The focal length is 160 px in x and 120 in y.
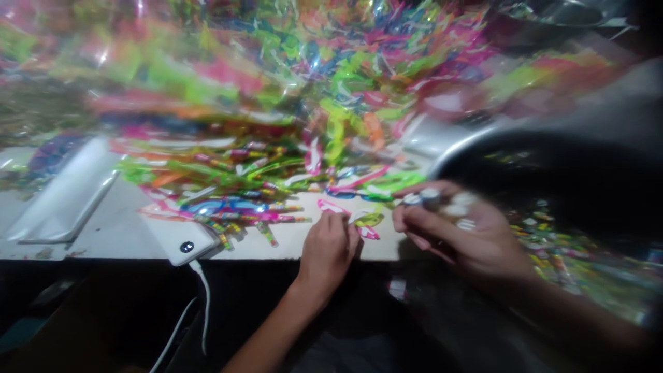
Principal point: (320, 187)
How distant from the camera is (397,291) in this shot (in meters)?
0.557

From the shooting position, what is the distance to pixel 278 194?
12.02 inches

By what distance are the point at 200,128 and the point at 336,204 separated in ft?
0.889

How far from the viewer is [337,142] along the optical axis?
1.011ft

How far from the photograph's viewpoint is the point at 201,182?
0.255 metres

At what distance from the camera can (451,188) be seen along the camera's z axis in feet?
0.471

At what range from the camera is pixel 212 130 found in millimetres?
243

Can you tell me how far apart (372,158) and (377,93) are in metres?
0.288

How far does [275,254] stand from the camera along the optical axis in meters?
0.282

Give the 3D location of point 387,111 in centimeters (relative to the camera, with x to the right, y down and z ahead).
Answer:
(17.4, -26.3, 42.5)

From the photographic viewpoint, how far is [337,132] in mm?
306

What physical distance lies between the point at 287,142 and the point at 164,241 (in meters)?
0.290

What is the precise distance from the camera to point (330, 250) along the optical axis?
21.8cm

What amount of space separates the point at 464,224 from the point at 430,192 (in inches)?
1.75

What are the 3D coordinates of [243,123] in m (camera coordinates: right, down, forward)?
(-0.114, -0.126, 0.244)

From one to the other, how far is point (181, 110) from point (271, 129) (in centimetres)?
11.7

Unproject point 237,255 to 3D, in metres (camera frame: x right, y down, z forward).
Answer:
(-0.141, 0.154, 0.279)
